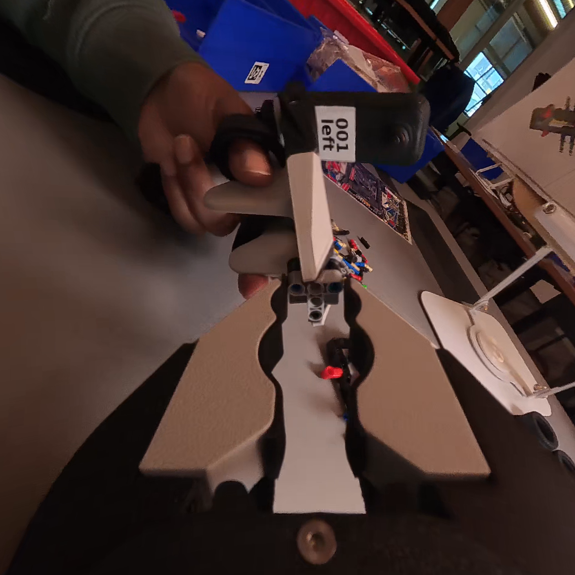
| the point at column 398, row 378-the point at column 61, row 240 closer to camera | The point at column 398, row 378 |
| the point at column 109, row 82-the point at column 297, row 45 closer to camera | The point at column 109, row 82 |
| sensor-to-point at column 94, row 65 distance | 25.2 centimeters |
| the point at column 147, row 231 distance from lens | 23.6 centimeters |
